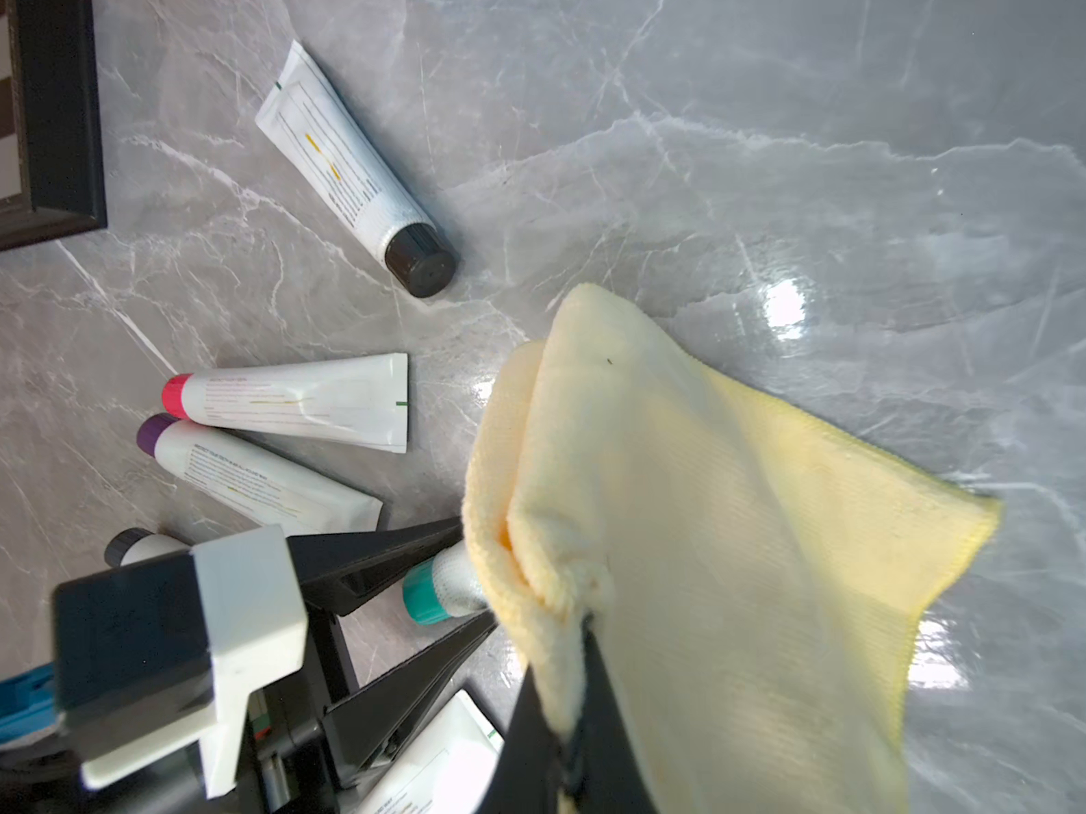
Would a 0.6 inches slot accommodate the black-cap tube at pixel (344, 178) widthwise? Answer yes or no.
no
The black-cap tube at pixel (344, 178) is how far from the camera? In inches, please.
8.9 inches
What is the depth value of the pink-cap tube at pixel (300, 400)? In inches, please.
10.0 inches
